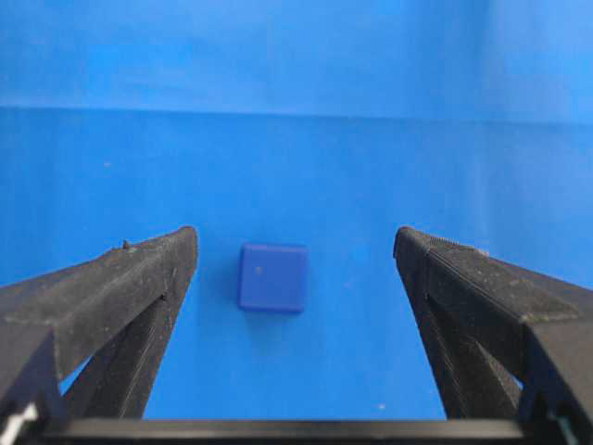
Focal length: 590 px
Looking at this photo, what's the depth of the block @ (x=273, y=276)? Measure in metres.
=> 0.337 meters
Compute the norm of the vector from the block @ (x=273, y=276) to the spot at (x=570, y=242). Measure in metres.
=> 0.199 meters
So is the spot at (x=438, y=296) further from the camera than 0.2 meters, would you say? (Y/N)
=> N
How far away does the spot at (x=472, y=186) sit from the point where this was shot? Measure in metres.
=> 0.390 meters
